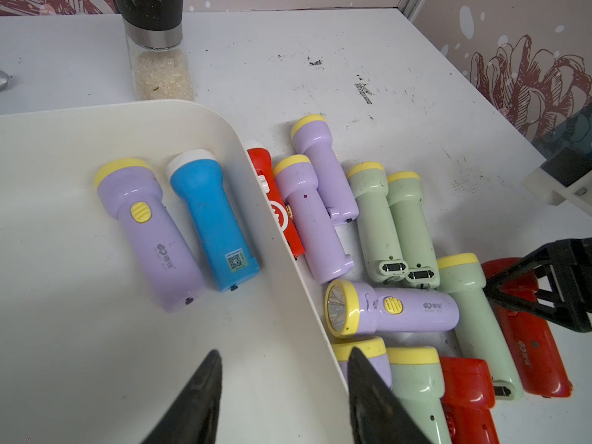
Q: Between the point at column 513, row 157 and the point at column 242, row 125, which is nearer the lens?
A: Closer: the point at column 242, row 125
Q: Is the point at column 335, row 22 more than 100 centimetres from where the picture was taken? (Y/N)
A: N
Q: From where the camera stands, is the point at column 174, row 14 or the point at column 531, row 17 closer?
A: The point at column 174, row 14, I think.
